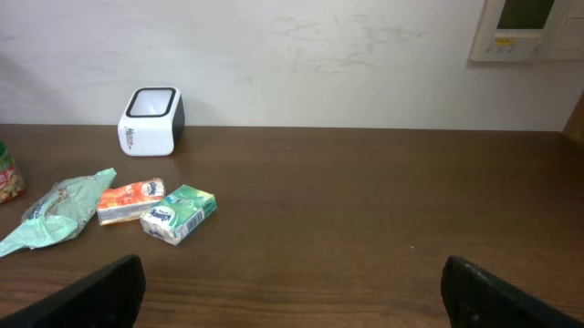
Question: distance from fingertips to the packet at x=175, y=215? Roughly is fine.
Answer: 270 mm

